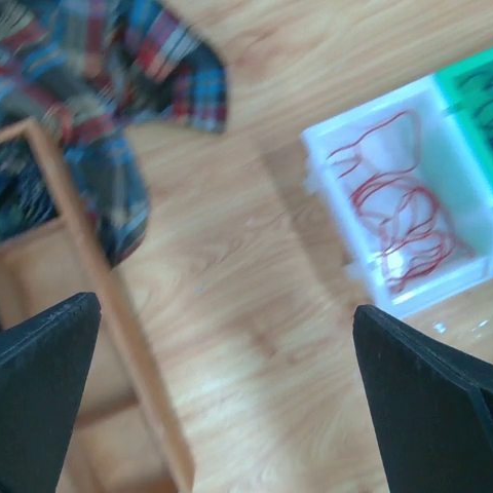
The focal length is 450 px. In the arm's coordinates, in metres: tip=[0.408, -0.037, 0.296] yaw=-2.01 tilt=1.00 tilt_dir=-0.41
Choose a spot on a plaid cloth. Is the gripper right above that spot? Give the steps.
Plaid cloth: at (92, 66)
Where the gripper would land: (242, 308)
Offset right in the image ≈ -0.146 m
Offset up in the image ≈ 0.229 m
Image right, in the arm's axes = (cos(yaw), sin(yaw)) = (cos(-2.01), sin(-2.01)) = (-0.425, -0.905)
Image up, in the arm's axes = (-sin(yaw), cos(yaw)) = (0.905, -0.425)
Move = offset right × image right + offset up × image up = -0.146 × (-0.425, -0.905) + 0.229 × (0.905, -0.425) = (0.269, 0.035) m
Goal = tip + move = (0.408, -0.037) + (0.269, 0.035) = (0.677, -0.002) m
Distance to move = √(0.269² + 0.035²) = 0.271 m
Lined up (within 0.02 m)? 0.271 ≥ 0.02, so no
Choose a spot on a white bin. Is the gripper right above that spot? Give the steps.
White bin: at (405, 118)
Where the gripper would land: (242, 308)
Offset right in the image ≈ 0.146 m
Offset up in the image ≈ 0.171 m
Image right, in the arm's axes = (cos(yaw), sin(yaw)) = (cos(-2.01), sin(-2.01)) = (-0.425, -0.905)
Image up, in the arm's axes = (-sin(yaw), cos(yaw)) = (0.905, -0.425)
Move = offset right × image right + offset up × image up = 0.146 × (-0.425, -0.905) + 0.171 × (0.905, -0.425) = (0.093, -0.205) m
Goal = tip + move = (0.408, -0.037) + (0.093, -0.205) = (0.501, -0.242) m
Distance to move = √(0.093² + (-0.205)²) = 0.225 m
Lined up (within 0.02 m)? 0.225 ≥ 0.02, so no
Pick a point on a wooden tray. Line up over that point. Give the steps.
Wooden tray: at (129, 456)
Where the gripper would land: (242, 308)
Offset right in the image ≈ -0.103 m
Offset up in the image ≈ -0.140 m
Image right, in the arm's axes = (cos(yaw), sin(yaw)) = (cos(-2.01), sin(-2.01)) = (-0.425, -0.905)
Image up, in the arm's axes = (-sin(yaw), cos(yaw)) = (0.905, -0.425)
Move = offset right × image right + offset up × image up = -0.103 × (-0.425, -0.905) + (-0.140) × (0.905, -0.425) = (-0.083, 0.153) m
Goal = tip + move = (0.408, -0.037) + (-0.083, 0.153) = (0.325, 0.116) m
Distance to move = √((-0.083)² + 0.153²) = 0.174 m
Lined up before the move (within 0.02 m)? 0.174 ≥ 0.02, so no
